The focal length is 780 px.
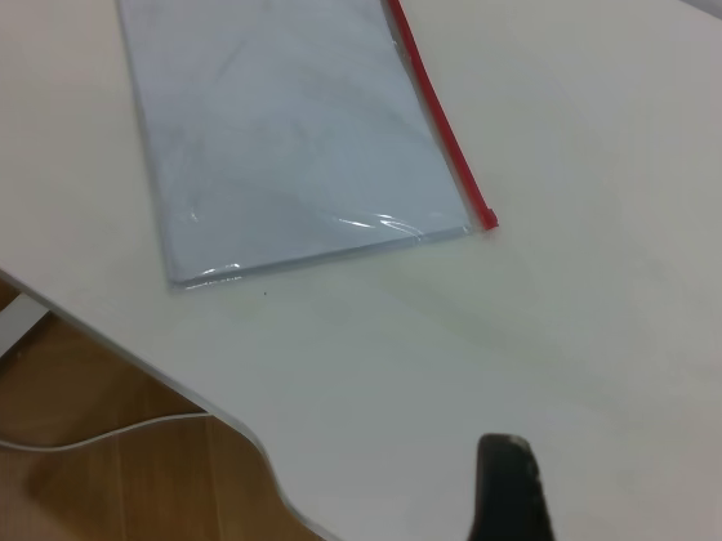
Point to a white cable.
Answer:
(68, 447)

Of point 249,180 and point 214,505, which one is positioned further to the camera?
point 214,505

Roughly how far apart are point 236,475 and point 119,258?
760 millimetres

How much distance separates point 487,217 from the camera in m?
0.579

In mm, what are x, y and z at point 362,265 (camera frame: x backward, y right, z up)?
(-549, 1, 3)

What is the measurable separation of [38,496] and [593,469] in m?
0.962

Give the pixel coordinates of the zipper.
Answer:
(436, 111)

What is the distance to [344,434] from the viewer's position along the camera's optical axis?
1.588 feet

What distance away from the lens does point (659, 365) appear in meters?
0.530

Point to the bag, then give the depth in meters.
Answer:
(289, 112), 0.617 meters

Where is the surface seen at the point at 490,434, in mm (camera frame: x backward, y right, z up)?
(-492, 81, -103)

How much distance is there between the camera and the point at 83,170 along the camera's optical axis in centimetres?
57.3

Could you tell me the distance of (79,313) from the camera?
514 mm

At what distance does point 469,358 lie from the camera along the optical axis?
51.9 cm

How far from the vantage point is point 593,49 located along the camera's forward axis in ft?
2.258

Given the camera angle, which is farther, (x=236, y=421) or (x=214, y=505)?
(x=214, y=505)

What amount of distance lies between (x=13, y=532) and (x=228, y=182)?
83.7 cm

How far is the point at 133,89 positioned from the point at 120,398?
30.26 inches

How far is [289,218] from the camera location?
1.854 ft

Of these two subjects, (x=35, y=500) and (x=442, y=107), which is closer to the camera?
(x=442, y=107)
